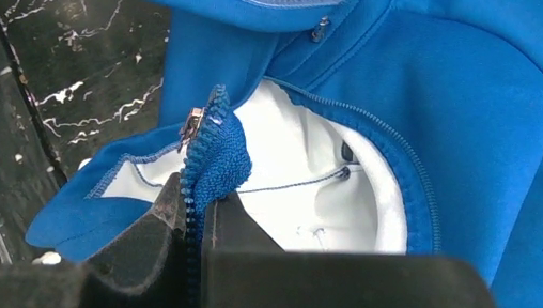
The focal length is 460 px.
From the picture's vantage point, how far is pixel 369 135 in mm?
314

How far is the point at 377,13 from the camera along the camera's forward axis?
33.5cm

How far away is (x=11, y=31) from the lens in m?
0.379

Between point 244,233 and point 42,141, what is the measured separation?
348 mm

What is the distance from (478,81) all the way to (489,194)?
6.9 centimetres

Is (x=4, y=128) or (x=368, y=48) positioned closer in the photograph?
(x=368, y=48)

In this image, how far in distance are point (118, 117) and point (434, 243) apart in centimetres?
25.7

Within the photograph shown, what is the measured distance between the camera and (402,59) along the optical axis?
1.035 feet

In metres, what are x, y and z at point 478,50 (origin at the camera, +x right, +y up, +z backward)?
(0.130, 0.066, -0.303)

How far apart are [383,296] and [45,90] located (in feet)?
1.327

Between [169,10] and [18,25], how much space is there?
134mm

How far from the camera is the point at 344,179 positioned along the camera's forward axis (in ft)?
1.169

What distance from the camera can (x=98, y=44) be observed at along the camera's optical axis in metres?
0.381

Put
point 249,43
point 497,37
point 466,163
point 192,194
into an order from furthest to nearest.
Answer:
point 249,43, point 497,37, point 466,163, point 192,194

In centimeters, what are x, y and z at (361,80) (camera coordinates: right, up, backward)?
(6.1, 5.1, -32.4)

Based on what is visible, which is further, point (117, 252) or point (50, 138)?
point (50, 138)

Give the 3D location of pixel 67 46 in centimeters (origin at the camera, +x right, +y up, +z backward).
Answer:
(-17.6, 9.3, -38.0)

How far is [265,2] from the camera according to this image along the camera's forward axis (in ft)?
0.874

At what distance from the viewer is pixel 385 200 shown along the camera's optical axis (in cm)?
30.2

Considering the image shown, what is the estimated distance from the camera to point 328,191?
0.362m

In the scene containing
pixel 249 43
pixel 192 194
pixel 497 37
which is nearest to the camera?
pixel 192 194

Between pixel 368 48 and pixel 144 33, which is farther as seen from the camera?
pixel 144 33

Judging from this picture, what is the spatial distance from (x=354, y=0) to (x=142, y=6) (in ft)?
0.583
